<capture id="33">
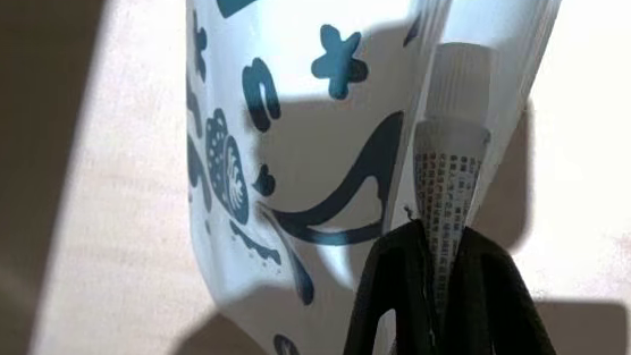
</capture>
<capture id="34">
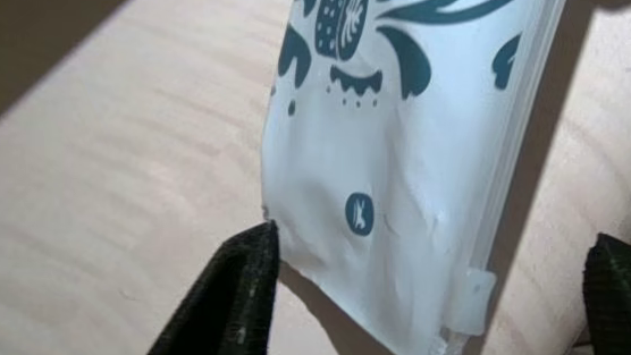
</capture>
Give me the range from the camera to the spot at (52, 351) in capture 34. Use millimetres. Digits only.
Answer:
225
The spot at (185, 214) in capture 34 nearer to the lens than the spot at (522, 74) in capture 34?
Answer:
nope
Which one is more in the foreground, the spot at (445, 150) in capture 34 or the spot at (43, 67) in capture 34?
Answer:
spot at (445, 150) in capture 34
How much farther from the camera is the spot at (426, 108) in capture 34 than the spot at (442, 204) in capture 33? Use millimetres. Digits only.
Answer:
26
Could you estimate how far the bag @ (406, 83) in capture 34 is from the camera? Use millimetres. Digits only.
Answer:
149
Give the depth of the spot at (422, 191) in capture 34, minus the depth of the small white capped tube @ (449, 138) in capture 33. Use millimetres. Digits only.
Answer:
24
